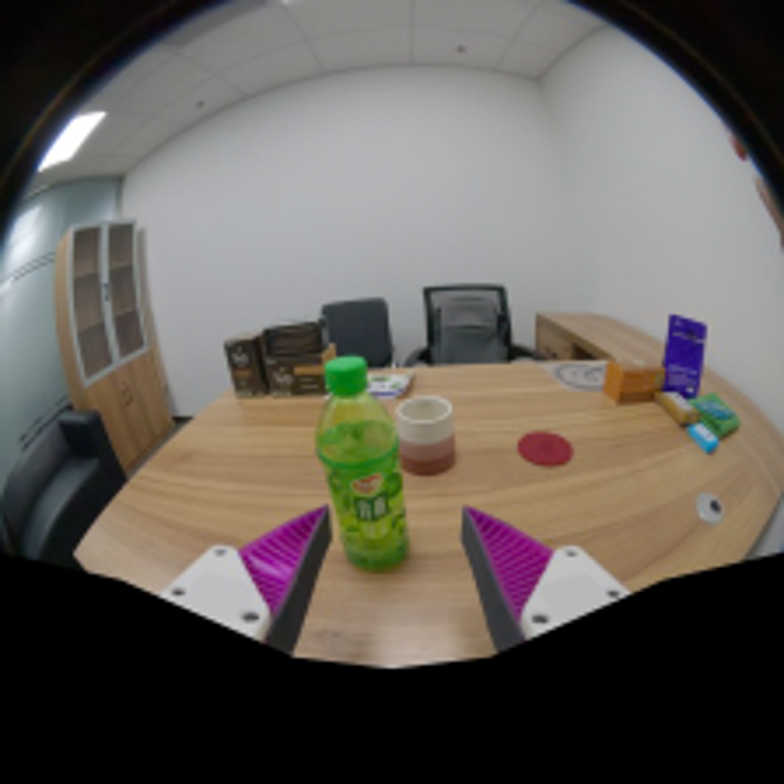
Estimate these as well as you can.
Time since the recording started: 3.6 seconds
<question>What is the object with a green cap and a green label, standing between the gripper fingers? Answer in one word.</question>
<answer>Bottle</answer>
<question>Need the farther of the green bottle seen at 362,467 and the cup seen at 428,435 from the camera.</question>
<answer>The cup is the farther one.</answer>
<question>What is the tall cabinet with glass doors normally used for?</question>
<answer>It is normally used for storing and displaying things such as books or files.</answer>
<question>Tell me how wide the green bottle seen at 362,467 is.</question>
<answer>5.3 cm wide.</answer>
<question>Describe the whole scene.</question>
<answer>A gripper with purple ridged fingers reaches over a wooden table in an office with white walls. A drink bottle, a cup, a red disc and several boxes and packets are on the table. Behind it are two dark chairs, and a tall wooden cabinet and a black armchair are on the left.</answer>
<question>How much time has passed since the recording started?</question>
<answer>3.6 seconds have passed since the recording started.</answer>
